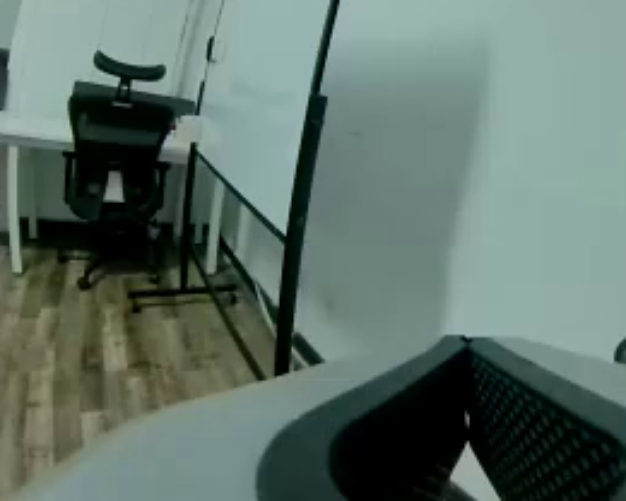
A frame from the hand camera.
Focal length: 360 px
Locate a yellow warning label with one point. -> I don't see the yellow warning label anywhere in the frame.
What's the distance from my viewpoint to the spot at pixel column 523, row 205? Tell me briefly. -> Approximately 743 millimetres.
Which is the closer of the two, the spot at pixel column 408, row 162 or the spot at pixel column 287, row 73? Tell me briefly. -> Looks like the spot at pixel column 287, row 73.
